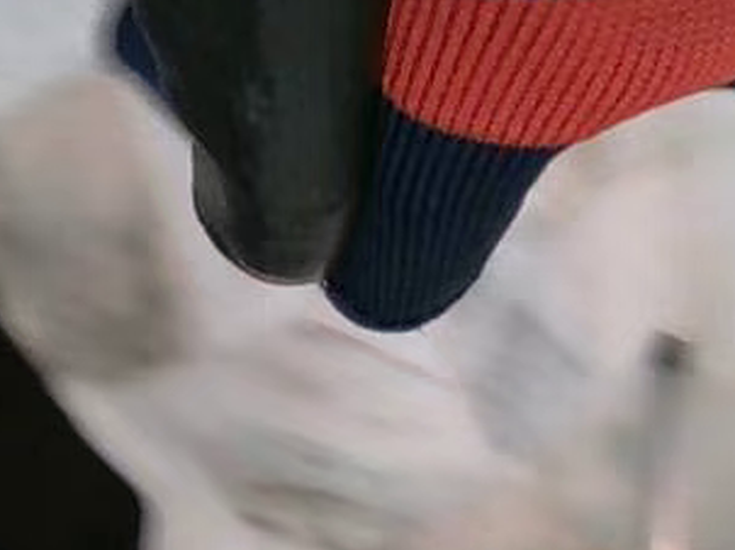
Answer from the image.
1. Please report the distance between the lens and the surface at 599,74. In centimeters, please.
6 centimeters
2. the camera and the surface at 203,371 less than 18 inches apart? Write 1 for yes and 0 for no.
0
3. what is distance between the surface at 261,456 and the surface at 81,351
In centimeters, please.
22 centimeters
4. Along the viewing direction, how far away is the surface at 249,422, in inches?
40 inches
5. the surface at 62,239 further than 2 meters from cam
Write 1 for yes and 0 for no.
0
